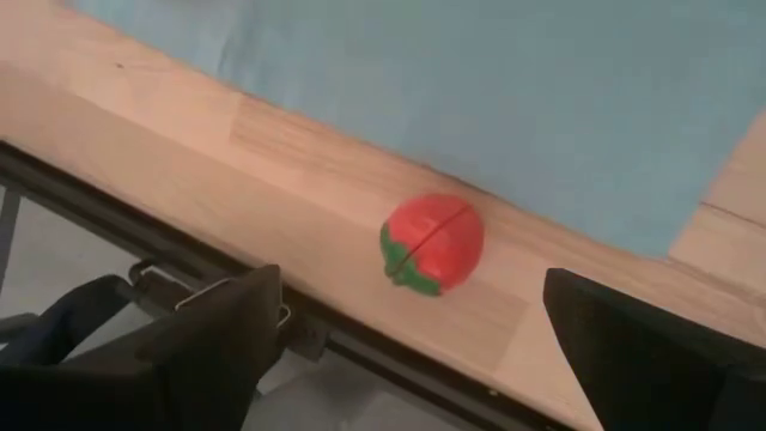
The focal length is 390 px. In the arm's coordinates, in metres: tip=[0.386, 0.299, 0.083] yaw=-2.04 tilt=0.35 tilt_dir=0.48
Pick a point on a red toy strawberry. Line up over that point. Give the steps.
Red toy strawberry: pixel (433, 243)
Where the gripper would land: (443, 242)
Offset right in the image ≈ -0.003 m
Offset up in the image ≈ 0.000 m
Image right, in the arm's axes = (cos(yaw), sin(yaw)) = (cos(-2.04), sin(-2.04)) = (-0.452, -0.892)
Image up, in the arm's axes = (-sin(yaw), cos(yaw)) = (0.892, -0.452)
Move = offset right × image right + offset up × image up = -0.003 × (-0.452, -0.892) + 0.000 × (0.892, -0.452) = (0.001, 0.003) m
Goal = tip + move = (0.386, 0.299) + (0.001, 0.003) = (0.387, 0.302) m
Distance to move = √(0.001² + 0.003²) = 0.003 m
Already lined up (within 0.02 m)? 0.003 < 0.02, so yes
